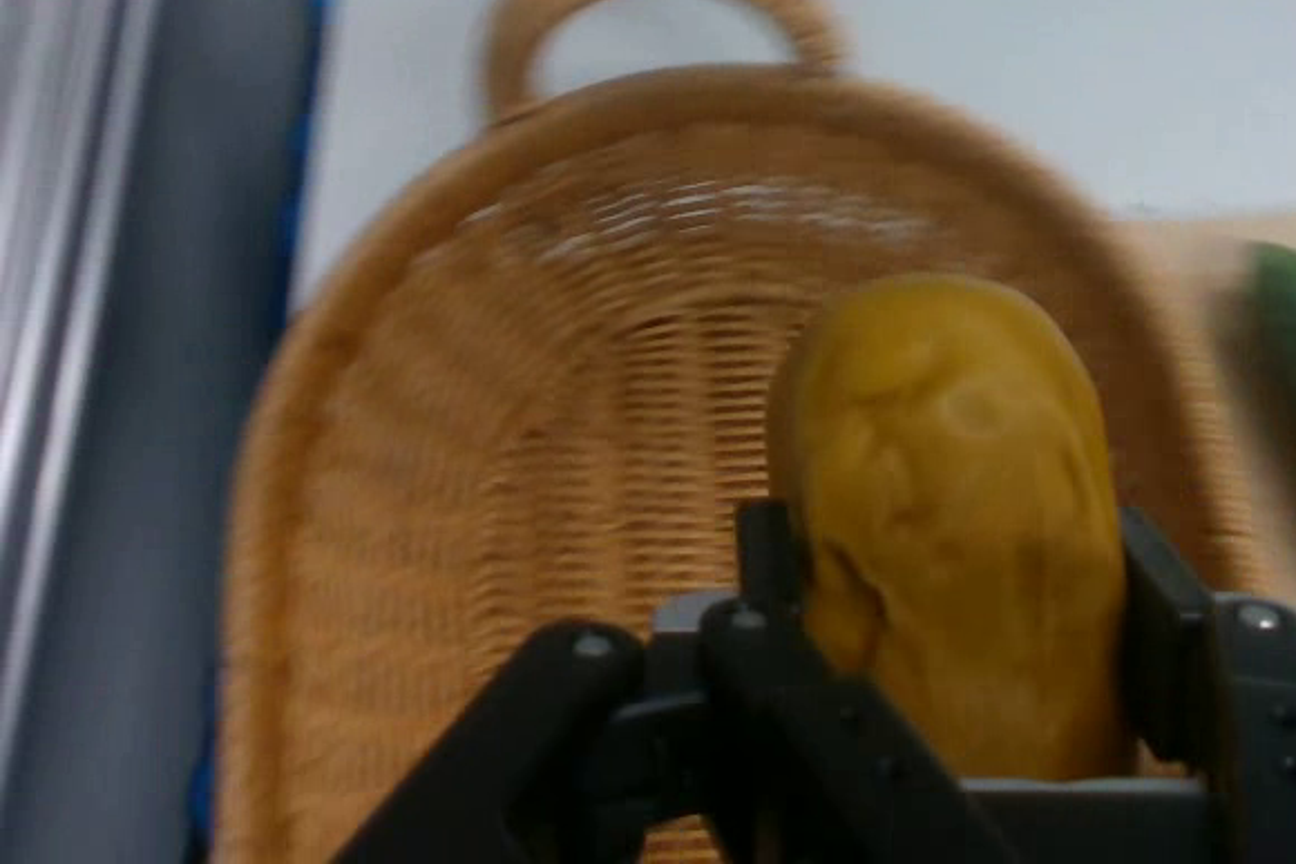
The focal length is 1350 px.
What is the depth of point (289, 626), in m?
0.39
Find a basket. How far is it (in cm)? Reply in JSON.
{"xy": [508, 429], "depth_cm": 43.8}
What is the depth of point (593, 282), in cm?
44.7
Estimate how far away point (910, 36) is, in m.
0.48
